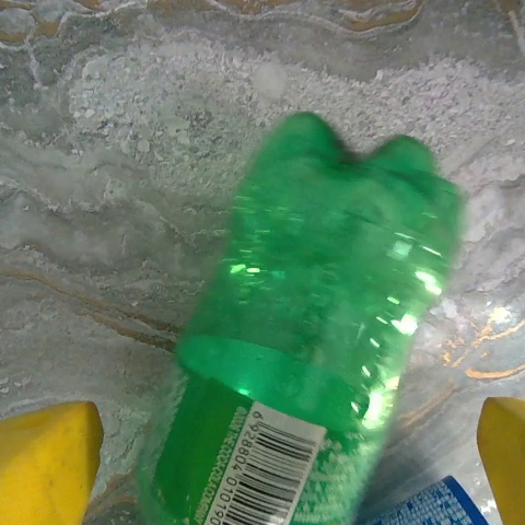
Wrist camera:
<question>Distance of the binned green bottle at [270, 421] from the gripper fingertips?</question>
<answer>6 mm.</answer>
